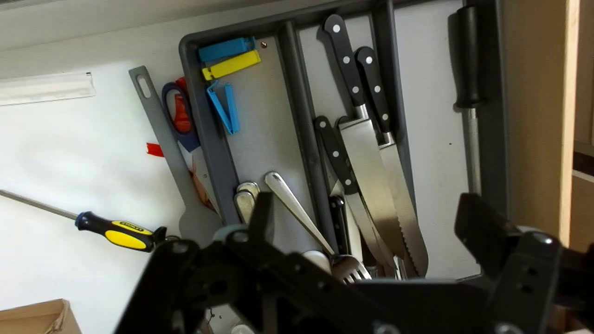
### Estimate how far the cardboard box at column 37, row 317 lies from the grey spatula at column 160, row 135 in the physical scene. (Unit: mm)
Approximately 309 millimetres.

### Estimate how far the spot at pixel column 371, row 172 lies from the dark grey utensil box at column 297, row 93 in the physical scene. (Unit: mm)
Approximately 131 millimetres.

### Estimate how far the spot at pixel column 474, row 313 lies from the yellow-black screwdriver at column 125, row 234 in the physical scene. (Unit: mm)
Approximately 417 millimetres.

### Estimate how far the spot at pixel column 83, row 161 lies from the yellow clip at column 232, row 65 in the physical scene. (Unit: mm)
Approximately 217 millimetres.

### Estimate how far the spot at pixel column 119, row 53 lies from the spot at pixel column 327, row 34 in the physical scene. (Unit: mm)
Approximately 230 millimetres.

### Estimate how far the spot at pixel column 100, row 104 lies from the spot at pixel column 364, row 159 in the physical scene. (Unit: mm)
Approximately 313 millimetres.

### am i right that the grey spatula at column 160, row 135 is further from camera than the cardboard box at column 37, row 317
No.

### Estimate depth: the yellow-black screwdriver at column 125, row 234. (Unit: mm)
Approximately 413 millimetres.

